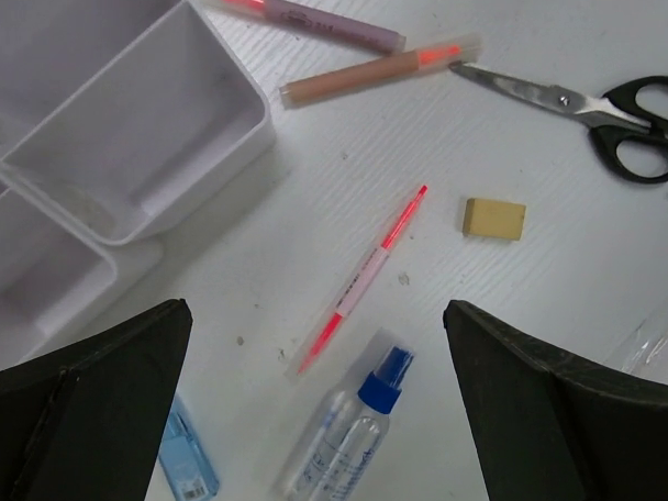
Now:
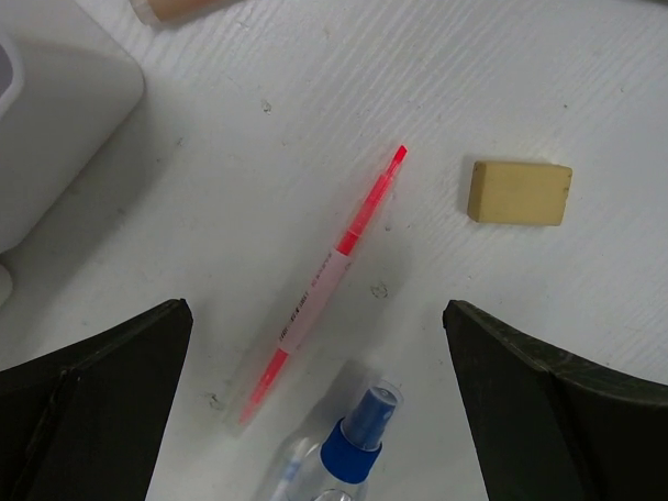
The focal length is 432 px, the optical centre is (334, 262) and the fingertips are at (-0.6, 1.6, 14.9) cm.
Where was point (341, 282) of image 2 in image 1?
[381, 269]
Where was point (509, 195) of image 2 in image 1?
[488, 218]
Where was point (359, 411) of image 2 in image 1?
[387, 360]
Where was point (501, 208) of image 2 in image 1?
[483, 226]
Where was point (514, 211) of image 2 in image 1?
[491, 229]
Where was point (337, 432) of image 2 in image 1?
[371, 376]
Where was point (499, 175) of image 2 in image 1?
[482, 206]
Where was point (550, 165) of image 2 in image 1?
[513, 203]
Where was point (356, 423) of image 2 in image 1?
[385, 368]
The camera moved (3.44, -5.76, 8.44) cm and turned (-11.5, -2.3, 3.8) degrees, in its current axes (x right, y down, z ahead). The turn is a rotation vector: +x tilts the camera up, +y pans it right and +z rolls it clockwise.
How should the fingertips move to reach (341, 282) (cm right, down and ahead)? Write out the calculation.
In image 1: (381, 269)
Lens distortion: small
Corrected for the turn = (381, 269) rotated by (11.5, 2.3, -3.8) degrees = (397, 177)
Parallax in y = 177 - 282 = -105 px
Pixels from centre = 177 - 262 = -85 px
Depth = (focal length * move down - pixels from centre * move ahead) / parallax = (432 * (-5.76) - (-85) * 8.44) / (-105) = (-2488.32 - (-717.4)) / (-105) = -1770.92 / (-105) = 16.9 cm
Right of the camera = (x - centre x) * depth / focal length = (341 - 334) * 16.9 / 432 = 0.3 cm
Down from the camera = (y - centre y) * depth / focal length = (282 - 262) * 16.9 / 432 = 0.8 cm
From the fingertips = (right, down, depth) - fingertips = (0.3, 0.8, 16.9) - (-0.6, 1.6, 14.9) = (0.9, -0.8, 2.0) cm
Would closing now pinch that exact spot? no
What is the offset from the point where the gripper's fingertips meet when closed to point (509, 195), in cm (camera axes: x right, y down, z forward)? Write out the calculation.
In image 1: (488, 218)
Lens distortion: small
Corrected for the turn = (488, 218) rotated by (11.5, 2.3, -3.8) degrees = (509, 114)
Parallax in y = 114 - 195 = -81 px
Pixels from centre = 114 - 262 = -148 px
Depth = (focal length * move down - pixels from centre * move ahead) / parallax = (432 * (-5.76) - (-148) * 8.44) / (-81) = (-2488.32 - (-1249.12)) / (-81) = -1239.2 / (-81) = 15.3 cm
Right of the camera = (x - centre x) * depth / focal length = (509 - 334) * 15.3 / 432 = 6.2 cm
Down from the camera = (y - centre y) * depth / focal length = (195 - 262) * 15.3 / 432 = -2.4 cm
From the fingertips = (right, down, depth) - fingertips = (6.2, -2.4, 15.3) - (-0.6, 1.6, 14.9) = (6.8, -4.0, 0.4) cm
Would closing now pinch that exact spot? no
